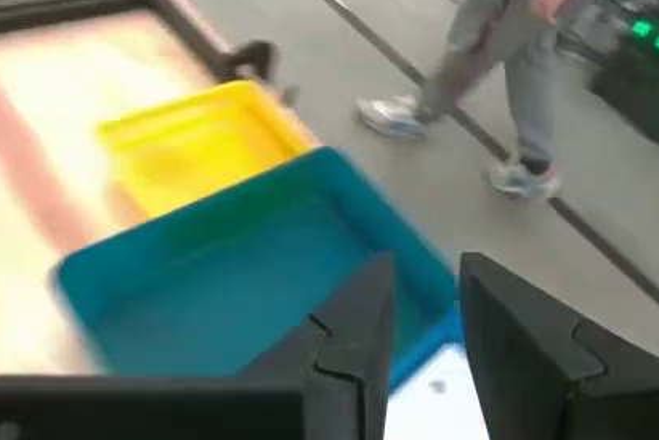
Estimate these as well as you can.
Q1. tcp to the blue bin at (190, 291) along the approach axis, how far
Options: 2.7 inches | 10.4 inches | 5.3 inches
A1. 10.4 inches

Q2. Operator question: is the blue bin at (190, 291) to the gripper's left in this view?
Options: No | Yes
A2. Yes

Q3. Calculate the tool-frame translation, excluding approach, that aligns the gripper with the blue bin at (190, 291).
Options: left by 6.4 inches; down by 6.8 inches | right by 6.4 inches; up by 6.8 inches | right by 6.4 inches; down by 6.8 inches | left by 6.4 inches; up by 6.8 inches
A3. left by 6.4 inches; down by 6.8 inches

